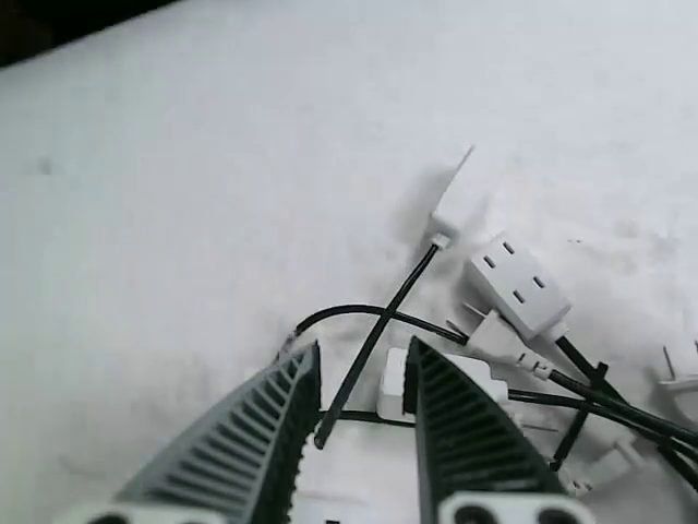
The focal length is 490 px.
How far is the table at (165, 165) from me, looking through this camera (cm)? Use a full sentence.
From the lens, the table at (165, 165) is about 26.8 centimeters away.
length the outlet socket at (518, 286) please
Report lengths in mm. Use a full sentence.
End to end, the outlet socket at (518, 286) spans about 44 millimeters.
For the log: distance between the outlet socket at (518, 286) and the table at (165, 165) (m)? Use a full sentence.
Measured point to point, the outlet socket at (518, 286) and the table at (165, 165) are 0.190 meters apart.
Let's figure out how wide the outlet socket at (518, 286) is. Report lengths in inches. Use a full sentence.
To fit around the outlet socket at (518, 286), the fingers should spread 1.0 inches.
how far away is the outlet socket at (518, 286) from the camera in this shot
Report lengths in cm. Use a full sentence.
In camera coordinates, the outlet socket at (518, 286) has a depth of 21.5 centimeters.
